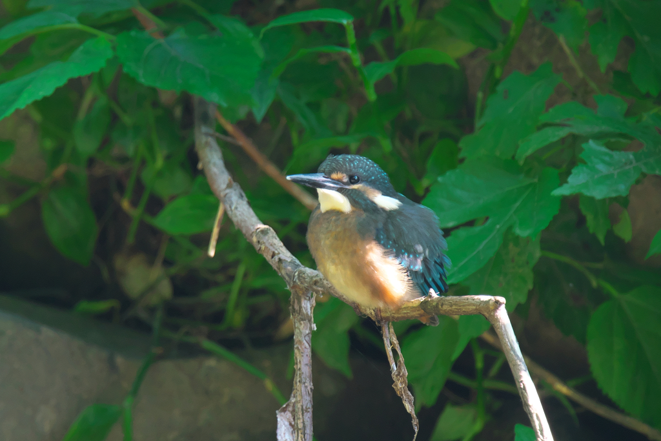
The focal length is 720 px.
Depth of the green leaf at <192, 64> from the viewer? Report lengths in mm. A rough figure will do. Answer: 442 millimeters
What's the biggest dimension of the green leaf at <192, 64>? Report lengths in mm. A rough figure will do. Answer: 87 millimeters
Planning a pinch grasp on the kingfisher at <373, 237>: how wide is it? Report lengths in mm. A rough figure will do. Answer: 60 millimeters
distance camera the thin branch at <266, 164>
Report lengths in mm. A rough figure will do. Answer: 521 millimeters
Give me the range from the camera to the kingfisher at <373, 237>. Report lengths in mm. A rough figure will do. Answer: 354 millimeters
